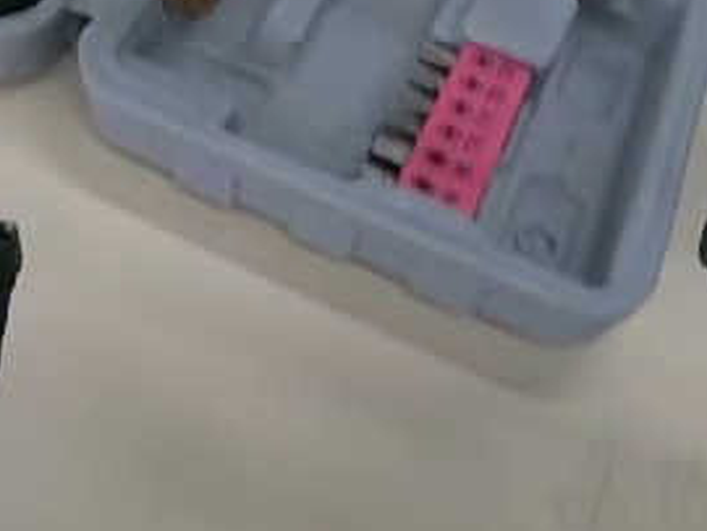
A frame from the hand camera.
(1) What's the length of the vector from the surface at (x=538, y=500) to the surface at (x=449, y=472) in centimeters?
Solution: 1.6 cm
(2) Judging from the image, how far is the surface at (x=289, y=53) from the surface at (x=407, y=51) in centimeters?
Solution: 2.7 cm
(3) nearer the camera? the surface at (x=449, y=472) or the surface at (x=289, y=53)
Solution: the surface at (x=449, y=472)
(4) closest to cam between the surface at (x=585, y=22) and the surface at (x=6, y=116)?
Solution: the surface at (x=6, y=116)
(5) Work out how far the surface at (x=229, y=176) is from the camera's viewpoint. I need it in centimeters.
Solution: 19.1 cm
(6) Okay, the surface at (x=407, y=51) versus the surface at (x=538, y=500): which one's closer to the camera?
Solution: the surface at (x=538, y=500)
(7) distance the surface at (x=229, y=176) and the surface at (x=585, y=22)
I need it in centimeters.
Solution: 10.3 cm
